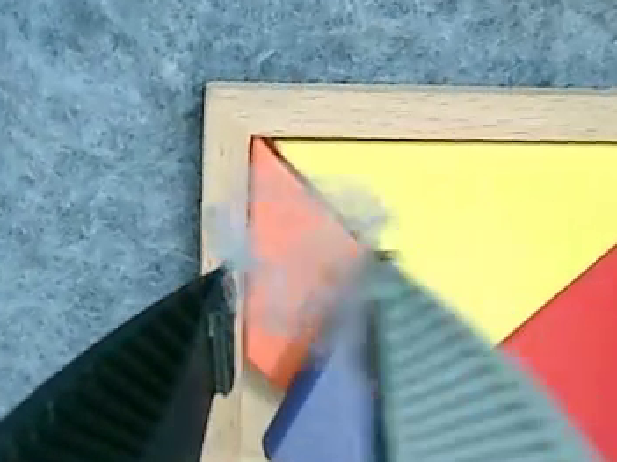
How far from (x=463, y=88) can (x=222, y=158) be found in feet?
0.166

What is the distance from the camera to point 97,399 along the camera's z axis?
10.0cm

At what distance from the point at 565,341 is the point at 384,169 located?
5.9cm

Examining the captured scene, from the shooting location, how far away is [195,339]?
0.383 feet

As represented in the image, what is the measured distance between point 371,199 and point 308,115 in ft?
0.072

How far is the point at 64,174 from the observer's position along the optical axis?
15.8 centimetres

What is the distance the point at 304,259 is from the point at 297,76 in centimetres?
3.8

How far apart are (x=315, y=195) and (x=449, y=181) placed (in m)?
0.028

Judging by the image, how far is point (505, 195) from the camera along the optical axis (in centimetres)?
16.7

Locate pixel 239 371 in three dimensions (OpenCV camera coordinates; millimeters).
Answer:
(-15, 30, 173)

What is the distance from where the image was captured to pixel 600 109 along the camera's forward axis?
0.537 ft

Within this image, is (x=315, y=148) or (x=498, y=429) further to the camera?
(x=315, y=148)

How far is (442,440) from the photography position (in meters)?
0.091

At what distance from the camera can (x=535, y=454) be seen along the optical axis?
89 millimetres

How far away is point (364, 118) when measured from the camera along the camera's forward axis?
0.157 metres

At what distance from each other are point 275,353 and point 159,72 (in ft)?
0.209

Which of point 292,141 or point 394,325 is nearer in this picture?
point 394,325

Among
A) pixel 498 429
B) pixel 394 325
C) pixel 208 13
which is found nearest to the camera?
pixel 498 429

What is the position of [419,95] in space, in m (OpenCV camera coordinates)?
(0.022, -0.027, 0.157)

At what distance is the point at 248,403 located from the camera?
0.580ft

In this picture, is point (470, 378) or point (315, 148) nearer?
point (470, 378)

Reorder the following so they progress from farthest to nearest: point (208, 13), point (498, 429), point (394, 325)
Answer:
point (208, 13) > point (394, 325) > point (498, 429)

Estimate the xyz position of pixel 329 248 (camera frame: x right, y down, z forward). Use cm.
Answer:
(0.4, 0.4, 16.4)
